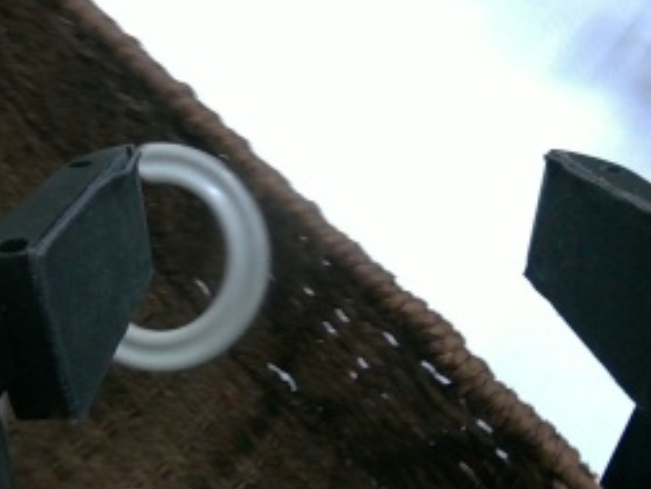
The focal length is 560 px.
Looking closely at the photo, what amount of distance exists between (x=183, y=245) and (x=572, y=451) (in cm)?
15.5

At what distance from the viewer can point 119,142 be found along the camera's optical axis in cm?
20.3

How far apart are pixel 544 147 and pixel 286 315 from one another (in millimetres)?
241

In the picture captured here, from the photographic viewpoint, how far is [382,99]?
34.2cm

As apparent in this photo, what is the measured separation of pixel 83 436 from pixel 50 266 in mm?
165

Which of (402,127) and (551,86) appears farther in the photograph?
(551,86)

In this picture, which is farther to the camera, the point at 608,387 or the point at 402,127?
the point at 402,127

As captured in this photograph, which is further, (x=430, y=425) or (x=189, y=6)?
(x=189, y=6)

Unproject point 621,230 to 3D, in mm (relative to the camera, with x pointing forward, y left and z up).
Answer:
(88, -46, 2)

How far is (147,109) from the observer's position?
0.551ft

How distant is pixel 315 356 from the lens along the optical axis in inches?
7.75

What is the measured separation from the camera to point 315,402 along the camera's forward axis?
226 mm

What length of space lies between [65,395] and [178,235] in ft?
0.479

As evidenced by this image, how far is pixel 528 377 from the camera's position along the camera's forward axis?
0.917ft

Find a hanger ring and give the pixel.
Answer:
(207, 258)

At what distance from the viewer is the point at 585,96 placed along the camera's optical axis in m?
0.394

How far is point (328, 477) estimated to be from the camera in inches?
9.06

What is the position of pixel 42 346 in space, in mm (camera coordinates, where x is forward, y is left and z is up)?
(76, 39, -14)
